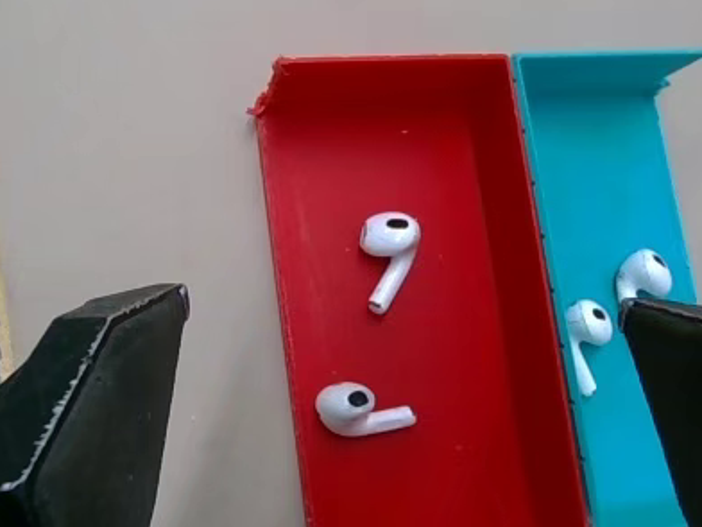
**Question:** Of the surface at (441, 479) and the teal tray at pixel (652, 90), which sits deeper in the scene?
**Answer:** the teal tray at pixel (652, 90)

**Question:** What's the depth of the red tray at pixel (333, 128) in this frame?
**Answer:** 8.7 in

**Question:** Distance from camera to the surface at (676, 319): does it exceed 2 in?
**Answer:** yep

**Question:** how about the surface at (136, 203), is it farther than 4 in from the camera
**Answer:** yep

